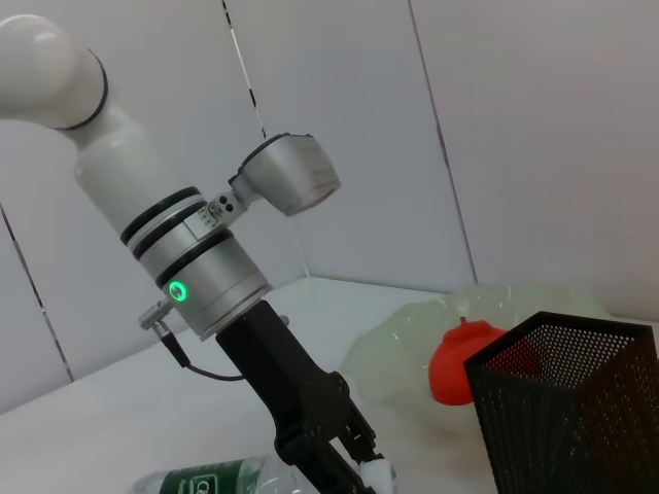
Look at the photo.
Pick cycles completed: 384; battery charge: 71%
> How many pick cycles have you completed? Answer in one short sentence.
I have completed 384 pick cycles.
> how about pixel (134, 471), is it farther than 100 centimetres from the camera
No
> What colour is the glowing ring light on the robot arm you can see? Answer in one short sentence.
The ring light is glowing green.
> is pixel (90, 240) further away than 200 centimetres from cam
No
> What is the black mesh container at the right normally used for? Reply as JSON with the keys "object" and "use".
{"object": "black mesh container", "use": "holding pens and other small desk items"}
> Tell me the distance from the viewpoint to pixel (140, 349). A rough figure will do.
97 centimetres, roughly.
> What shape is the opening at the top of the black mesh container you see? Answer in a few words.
Four-sided, roughly square
> depth check: pixel (480, 458) beyond the spot seen at (377, 474)?
Yes
